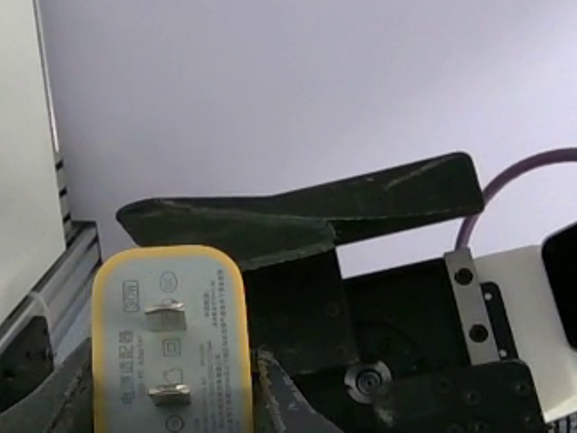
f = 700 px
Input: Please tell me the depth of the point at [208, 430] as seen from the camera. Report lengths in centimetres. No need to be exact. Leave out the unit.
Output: 9
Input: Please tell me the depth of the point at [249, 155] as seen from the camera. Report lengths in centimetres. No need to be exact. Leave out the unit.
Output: 74
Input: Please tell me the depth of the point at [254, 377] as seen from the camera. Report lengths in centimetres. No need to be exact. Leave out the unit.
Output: 13
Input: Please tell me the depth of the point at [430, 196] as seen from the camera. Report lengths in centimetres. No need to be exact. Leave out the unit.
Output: 23
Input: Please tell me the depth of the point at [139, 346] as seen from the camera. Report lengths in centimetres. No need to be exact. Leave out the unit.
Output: 12
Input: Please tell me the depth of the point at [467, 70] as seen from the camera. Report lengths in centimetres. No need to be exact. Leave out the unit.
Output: 70
